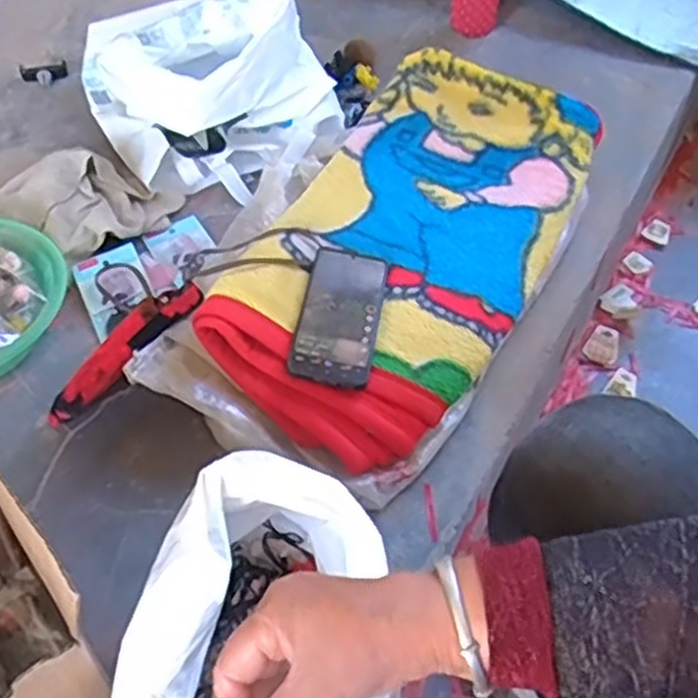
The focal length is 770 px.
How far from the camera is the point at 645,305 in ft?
3.855

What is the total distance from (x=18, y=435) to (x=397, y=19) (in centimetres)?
99.7

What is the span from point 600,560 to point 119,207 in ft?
2.552

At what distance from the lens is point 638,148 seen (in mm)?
1148

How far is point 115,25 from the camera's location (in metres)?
1.116

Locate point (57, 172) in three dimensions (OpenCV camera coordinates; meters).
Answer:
(-0.368, -0.223, 0.966)

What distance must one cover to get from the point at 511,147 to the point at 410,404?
38.3cm

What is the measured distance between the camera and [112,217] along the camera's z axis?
94.0cm

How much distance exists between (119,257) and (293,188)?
0.225 metres

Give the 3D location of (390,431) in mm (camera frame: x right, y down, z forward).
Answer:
(39, 77, 727)

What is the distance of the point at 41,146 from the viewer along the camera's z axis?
1.100 m

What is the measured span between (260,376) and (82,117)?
0.620m

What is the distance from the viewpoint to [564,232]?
0.931 meters

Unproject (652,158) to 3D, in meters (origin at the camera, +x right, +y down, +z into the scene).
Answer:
(0.462, -0.290, 1.150)

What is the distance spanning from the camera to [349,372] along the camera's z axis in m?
0.729

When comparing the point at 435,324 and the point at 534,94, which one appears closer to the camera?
the point at 435,324

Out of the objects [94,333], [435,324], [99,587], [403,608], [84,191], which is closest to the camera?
[403,608]

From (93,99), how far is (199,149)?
0.817ft

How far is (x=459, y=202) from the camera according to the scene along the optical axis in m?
0.895

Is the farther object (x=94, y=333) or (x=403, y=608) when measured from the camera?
(x=94, y=333)

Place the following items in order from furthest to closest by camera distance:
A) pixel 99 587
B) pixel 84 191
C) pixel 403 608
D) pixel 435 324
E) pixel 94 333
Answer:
pixel 84 191 → pixel 94 333 → pixel 435 324 → pixel 99 587 → pixel 403 608

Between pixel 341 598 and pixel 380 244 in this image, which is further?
pixel 380 244

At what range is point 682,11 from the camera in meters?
1.344
